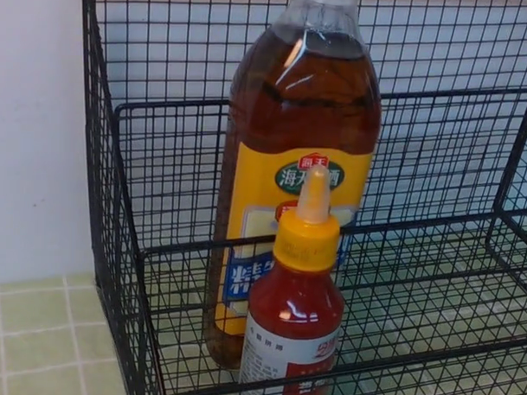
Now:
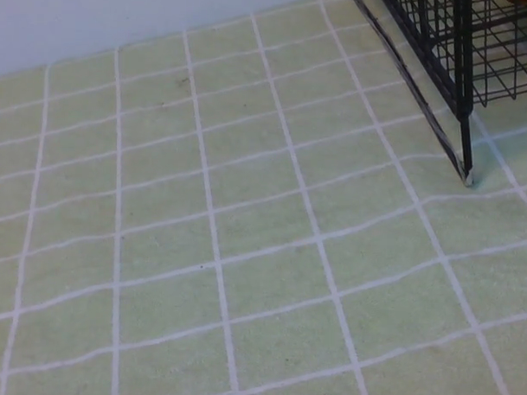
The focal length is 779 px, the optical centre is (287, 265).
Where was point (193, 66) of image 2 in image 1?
out of view
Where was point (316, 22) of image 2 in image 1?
[58, 310]
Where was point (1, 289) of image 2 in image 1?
out of view
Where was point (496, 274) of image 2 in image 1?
out of view
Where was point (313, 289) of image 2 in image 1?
out of view
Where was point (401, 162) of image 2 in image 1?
out of view
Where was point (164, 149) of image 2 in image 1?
out of view
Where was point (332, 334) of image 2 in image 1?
out of view
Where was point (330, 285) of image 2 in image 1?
out of view
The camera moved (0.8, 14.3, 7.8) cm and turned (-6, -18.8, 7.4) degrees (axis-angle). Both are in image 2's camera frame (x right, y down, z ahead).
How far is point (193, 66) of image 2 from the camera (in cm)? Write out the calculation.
In image 1: out of view, so can't triangulate
Estimated depth ≈ 51.0 cm
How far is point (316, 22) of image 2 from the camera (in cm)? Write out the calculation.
In image 1: (58, 310)
Lens distortion: small
With the camera's turn undone = (58, 310) rotated by (6, 18.8, -7.4) degrees = (322, 239)
Disparity in y = 239 - 22 = 217 px
Pixels from centre = 239 - 265 = -26 px
Depth = (focal length * move down - pixels from centre * move ahead) / disparity = (779 * 14.3 - (-26) * 7.8) / 217 = (11139.7 - (-202.8)) / 217 = 11342.5 / 217 = 52.3 cm
